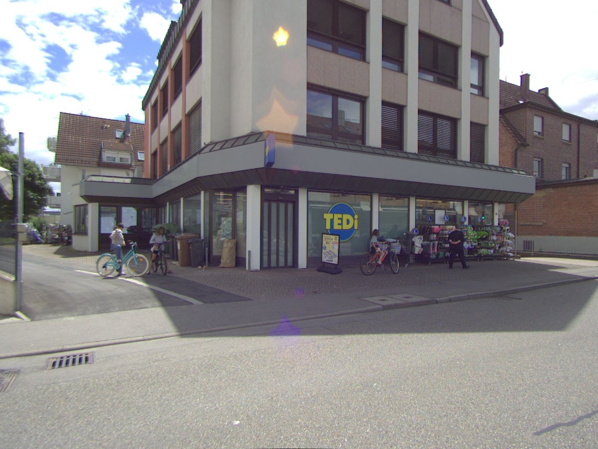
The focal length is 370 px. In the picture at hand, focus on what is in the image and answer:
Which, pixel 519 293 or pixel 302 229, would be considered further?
pixel 302 229

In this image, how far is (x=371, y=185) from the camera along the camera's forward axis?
41.5 ft

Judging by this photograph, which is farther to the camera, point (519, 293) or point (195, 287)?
point (519, 293)

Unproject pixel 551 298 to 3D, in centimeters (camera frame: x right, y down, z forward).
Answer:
(592, 166, 868)

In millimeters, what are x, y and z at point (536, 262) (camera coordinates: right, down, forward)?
(9761, 1520, 15202)

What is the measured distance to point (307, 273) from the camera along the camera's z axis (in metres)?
10.7

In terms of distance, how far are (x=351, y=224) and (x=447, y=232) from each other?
358 cm

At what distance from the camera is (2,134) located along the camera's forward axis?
57.3 metres

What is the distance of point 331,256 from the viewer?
11.4m

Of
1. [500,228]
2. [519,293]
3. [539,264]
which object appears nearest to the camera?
[519,293]

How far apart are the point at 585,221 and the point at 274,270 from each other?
20.7m

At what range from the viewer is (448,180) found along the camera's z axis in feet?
46.4

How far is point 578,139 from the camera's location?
29.9 metres

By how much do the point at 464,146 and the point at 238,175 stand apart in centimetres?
1057

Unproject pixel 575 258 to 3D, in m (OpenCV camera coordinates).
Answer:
(12.99, 1.52, 17.37)

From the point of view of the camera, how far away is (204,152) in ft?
38.9

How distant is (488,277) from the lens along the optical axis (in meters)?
11.3

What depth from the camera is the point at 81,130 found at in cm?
3697

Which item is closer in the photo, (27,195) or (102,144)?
(102,144)

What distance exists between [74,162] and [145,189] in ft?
58.9

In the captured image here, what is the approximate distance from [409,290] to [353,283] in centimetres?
144

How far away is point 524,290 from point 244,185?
8.28 meters

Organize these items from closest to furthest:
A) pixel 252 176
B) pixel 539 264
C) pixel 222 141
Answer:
pixel 252 176, pixel 222 141, pixel 539 264
